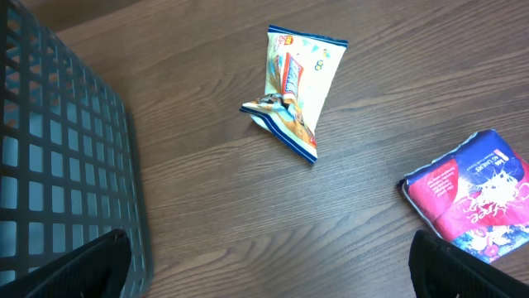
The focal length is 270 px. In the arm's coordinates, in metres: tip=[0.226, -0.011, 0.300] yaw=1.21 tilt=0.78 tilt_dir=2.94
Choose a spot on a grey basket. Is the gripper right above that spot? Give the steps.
Grey basket: at (72, 194)
Where the gripper would land: (297, 237)
Gap right in the picture ~ -0.222 m
Gap up in the picture ~ 0.041 m
Picture right, in the arm's axes = (cos(yaw), sin(yaw)) = (cos(1.21), sin(1.21)) = (0.353, 0.936)
Picture up, in the arm's axes = (-sin(yaw), cos(yaw)) = (-0.936, 0.353)
Move = gap right * picture right + gap up * picture up = -0.222 * (0.353, 0.936) + 0.041 * (-0.936, 0.353) = (-0.117, -0.193) m
New position = tip + move = (0.226, -0.011) + (-0.117, -0.193) = (0.109, -0.204) m
Length of the move = sqrt((-0.117)**2 + (-0.193)**2) = 0.226 m
Lined up (within 0.02 m)? 0.226 >= 0.02, so no
